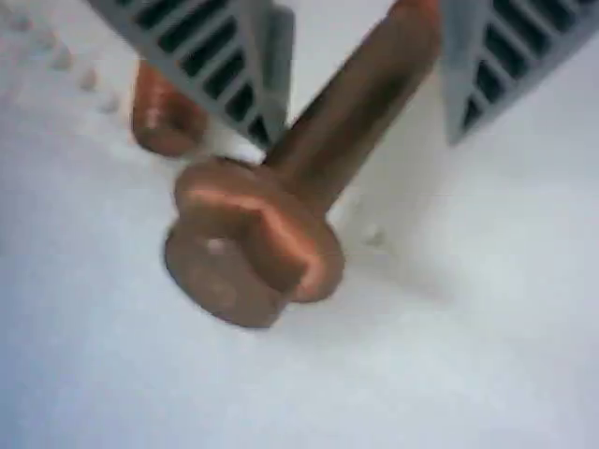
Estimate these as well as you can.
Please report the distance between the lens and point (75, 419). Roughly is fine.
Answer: Approximately 15 cm.
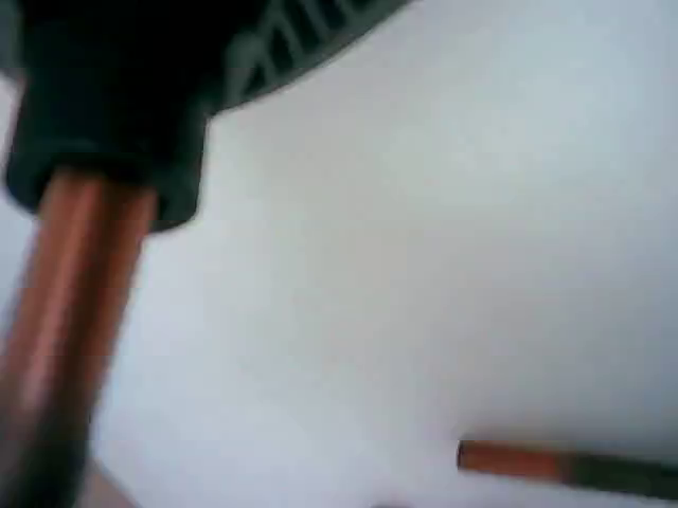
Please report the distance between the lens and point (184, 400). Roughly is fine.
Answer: Approximately 23 cm.
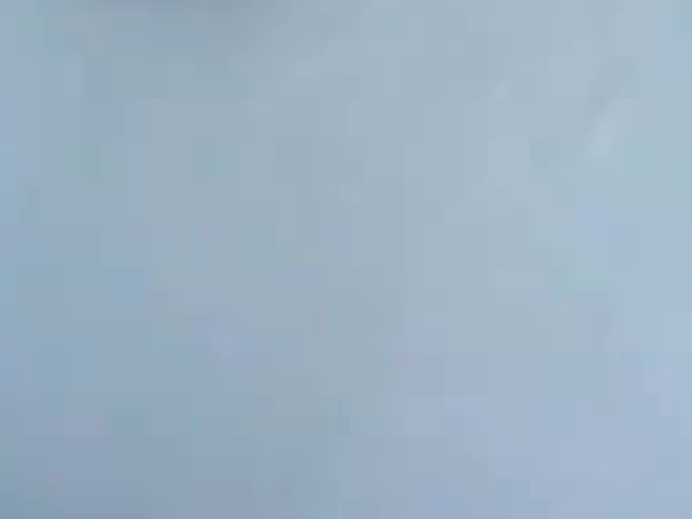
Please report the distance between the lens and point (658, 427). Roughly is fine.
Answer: Approximately 29 cm.
